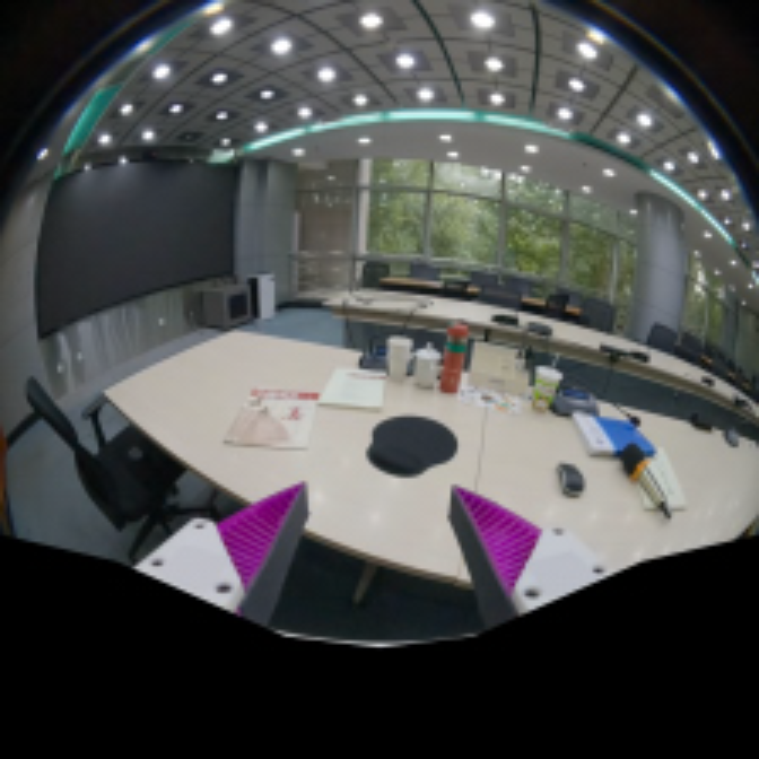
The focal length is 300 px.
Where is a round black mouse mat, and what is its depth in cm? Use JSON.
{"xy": [411, 445], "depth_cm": 69.0}
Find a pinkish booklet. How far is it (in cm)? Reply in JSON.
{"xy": [272, 421], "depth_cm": 74.0}
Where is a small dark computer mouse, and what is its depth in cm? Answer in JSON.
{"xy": [570, 479], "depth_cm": 52.8}
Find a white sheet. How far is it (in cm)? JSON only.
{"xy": [354, 391], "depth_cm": 91.1}
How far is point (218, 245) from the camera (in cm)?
401.2
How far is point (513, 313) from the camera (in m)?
2.31
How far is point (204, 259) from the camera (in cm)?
385.7
